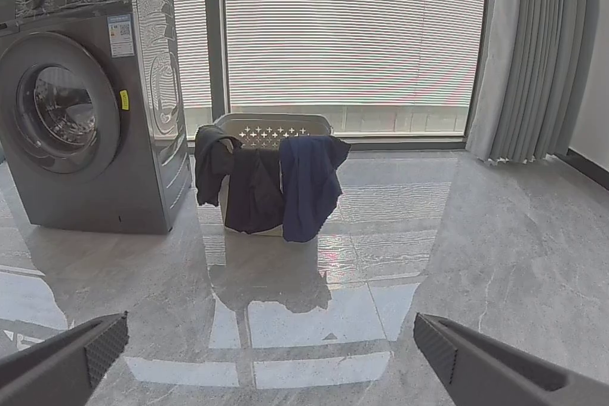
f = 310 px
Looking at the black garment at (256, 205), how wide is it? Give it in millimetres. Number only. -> 159
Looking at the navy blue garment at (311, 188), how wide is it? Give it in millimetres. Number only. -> 165
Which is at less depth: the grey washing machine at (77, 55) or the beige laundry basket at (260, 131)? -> grey washing machine
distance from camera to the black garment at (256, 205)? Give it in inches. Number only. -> 36.2
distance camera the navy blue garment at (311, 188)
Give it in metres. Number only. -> 0.853
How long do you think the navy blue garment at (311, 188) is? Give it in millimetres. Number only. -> 287
